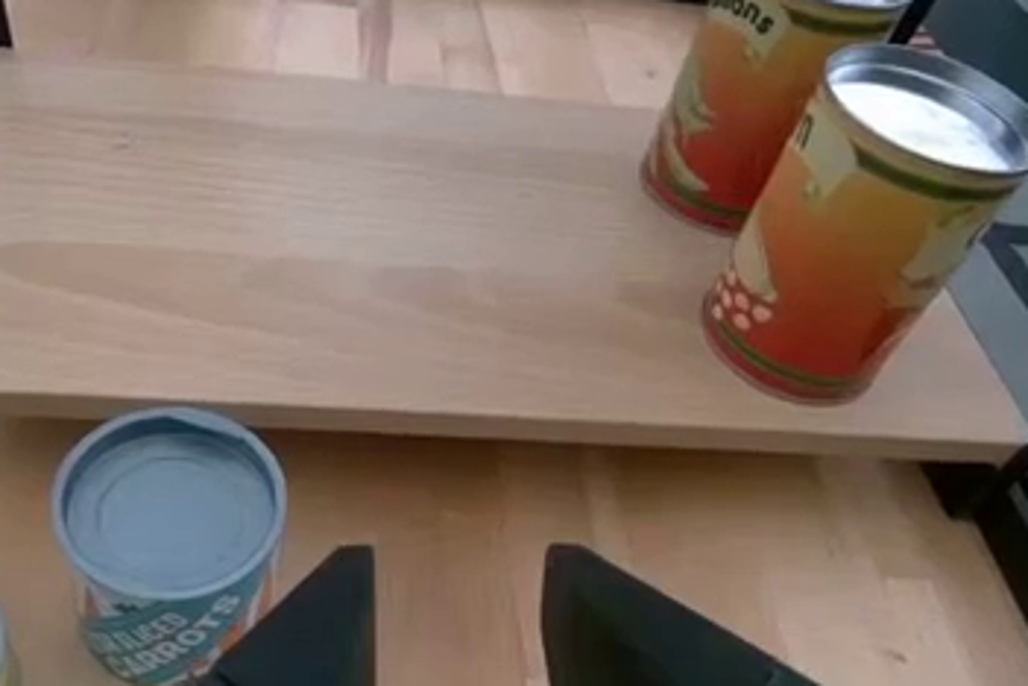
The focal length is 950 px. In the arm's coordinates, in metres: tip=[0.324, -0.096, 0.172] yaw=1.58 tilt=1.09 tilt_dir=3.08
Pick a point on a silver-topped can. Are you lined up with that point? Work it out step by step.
Silver-topped can: at (168, 499)
Going straight down, the gripper lands: below the image
Offset right in the image ~ -0.055 m
Offset up in the image ~ 0.109 m
Image right, in the arm's axes = (cos(yaw), sin(yaw)) = (cos(1.58), sin(1.58)) = (-0.009, 1.000)
Image up, in the arm's axes = (-sin(yaw), cos(yaw)) = (-1.000, -0.009)
Move = offset right * image right + offset up * image up = -0.055 * (-0.009, 1.000) + 0.109 * (-1.000, -0.009) = (-0.109, -0.056) m
Target = tip + move = (0.324, -0.096) + (-0.109, -0.056) = (0.215, -0.152) m
Length of the move = sqrt((-0.109)**2 + (-0.056)**2) = 0.123 m
Lined up (within 0.02 m)? 0.123 >= 0.02, so no
